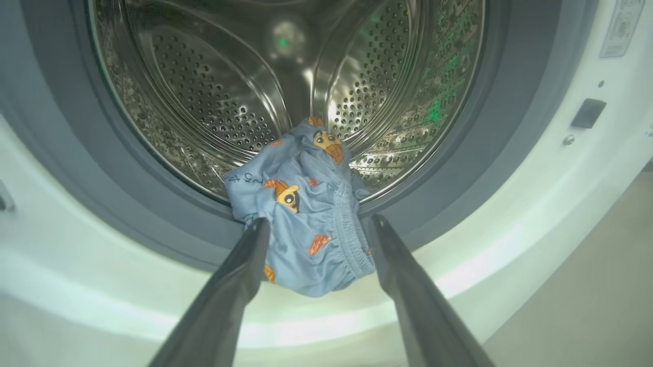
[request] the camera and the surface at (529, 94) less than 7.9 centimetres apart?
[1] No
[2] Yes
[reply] 1
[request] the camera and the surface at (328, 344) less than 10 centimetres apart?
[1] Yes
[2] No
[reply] 2
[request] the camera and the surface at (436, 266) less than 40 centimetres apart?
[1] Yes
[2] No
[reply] 1
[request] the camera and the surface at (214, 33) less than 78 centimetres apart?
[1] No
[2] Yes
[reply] 2
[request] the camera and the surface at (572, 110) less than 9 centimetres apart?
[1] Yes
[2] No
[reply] 2
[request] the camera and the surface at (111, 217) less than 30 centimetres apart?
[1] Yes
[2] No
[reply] 1
